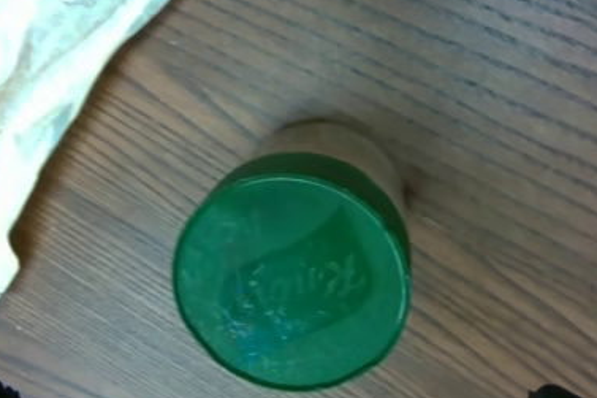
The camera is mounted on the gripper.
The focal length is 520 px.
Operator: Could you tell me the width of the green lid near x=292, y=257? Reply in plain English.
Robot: Approximately 6.3 centimetres.
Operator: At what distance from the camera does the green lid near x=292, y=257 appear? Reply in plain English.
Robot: 13.6 centimetres from the camera.
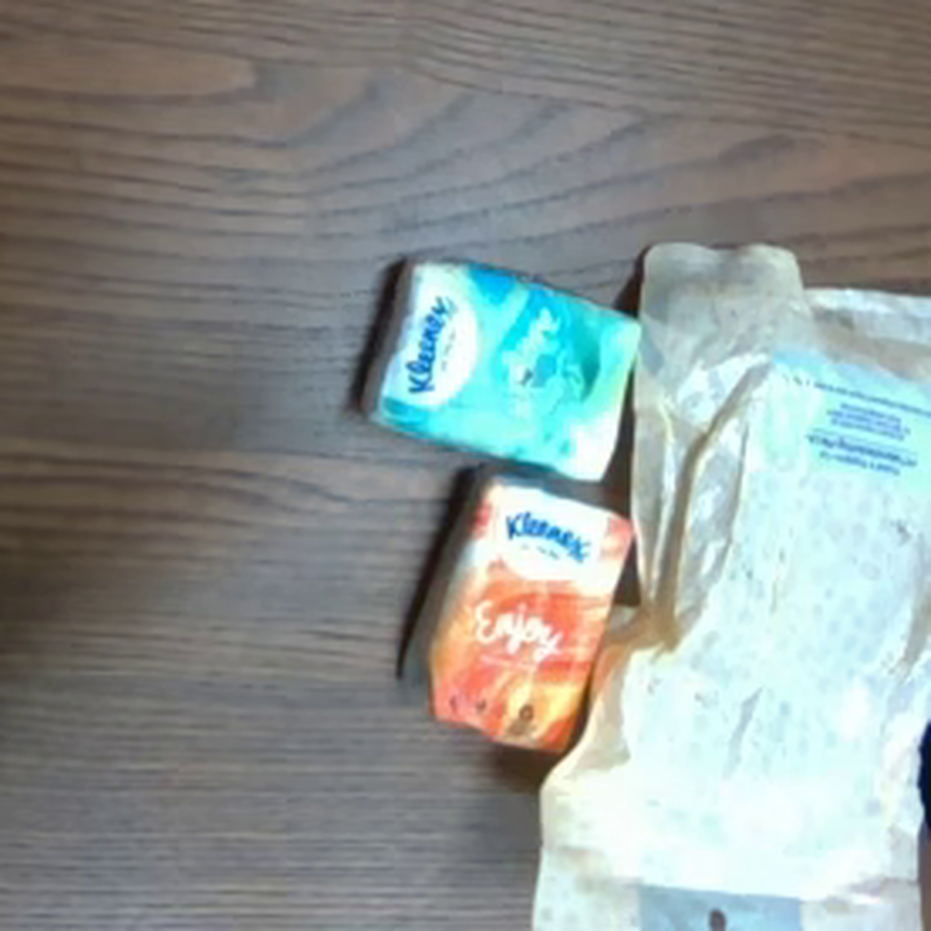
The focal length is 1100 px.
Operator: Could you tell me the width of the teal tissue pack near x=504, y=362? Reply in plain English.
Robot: Approximately 5.3 centimetres.
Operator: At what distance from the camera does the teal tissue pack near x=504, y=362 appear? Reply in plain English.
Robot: 32.8 centimetres from the camera.
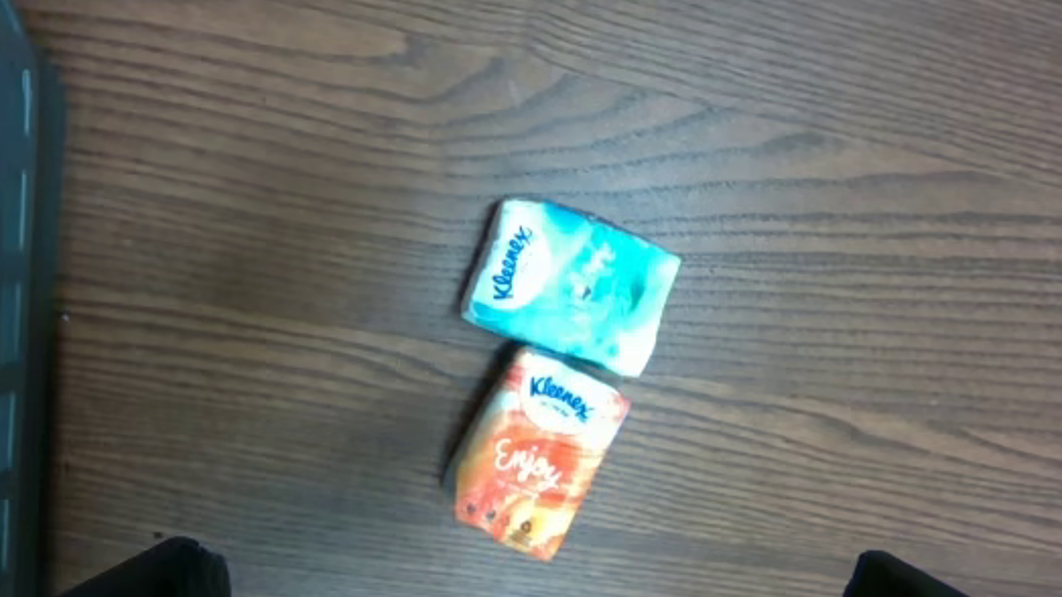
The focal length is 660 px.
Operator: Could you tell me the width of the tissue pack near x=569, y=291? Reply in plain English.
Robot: Approximately 7.4 centimetres.
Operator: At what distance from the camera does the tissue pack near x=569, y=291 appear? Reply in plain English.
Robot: 25.7 centimetres from the camera.
